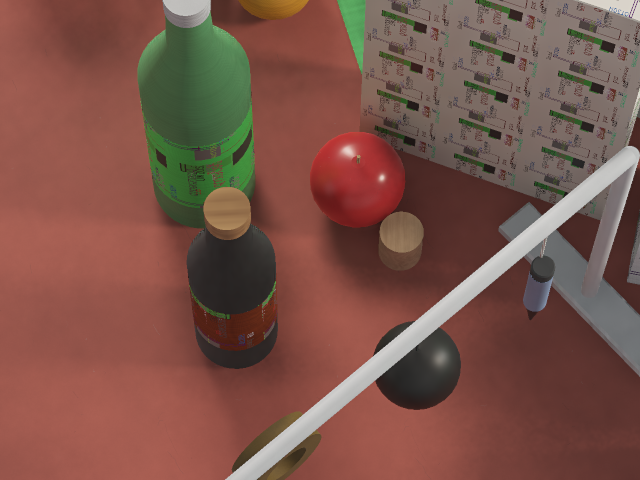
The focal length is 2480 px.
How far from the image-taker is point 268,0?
1847mm

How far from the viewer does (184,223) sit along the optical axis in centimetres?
182.5

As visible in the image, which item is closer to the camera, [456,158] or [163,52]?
[163,52]

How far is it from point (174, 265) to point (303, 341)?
0.111m

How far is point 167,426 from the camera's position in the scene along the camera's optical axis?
177.2 cm

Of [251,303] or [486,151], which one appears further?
[486,151]

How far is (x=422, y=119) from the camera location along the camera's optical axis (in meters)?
1.786

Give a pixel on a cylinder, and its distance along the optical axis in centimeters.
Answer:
(400, 241), 178.5 centimeters

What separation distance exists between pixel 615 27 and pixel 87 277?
1.534ft

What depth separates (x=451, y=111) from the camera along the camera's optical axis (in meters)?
1.756

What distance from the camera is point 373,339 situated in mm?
1797

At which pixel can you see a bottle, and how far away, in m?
(196, 111), 1.646 m

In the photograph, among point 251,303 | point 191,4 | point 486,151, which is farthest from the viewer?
point 486,151

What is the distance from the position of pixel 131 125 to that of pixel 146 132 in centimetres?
13.5

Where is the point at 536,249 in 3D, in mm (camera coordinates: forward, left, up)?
(1810, -158, -7)

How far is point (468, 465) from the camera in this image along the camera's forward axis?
176.2 cm

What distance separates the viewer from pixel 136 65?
1877 millimetres

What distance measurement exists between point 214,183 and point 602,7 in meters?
0.344

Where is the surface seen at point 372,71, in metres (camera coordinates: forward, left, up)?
(1.745, -0.037, 0.118)
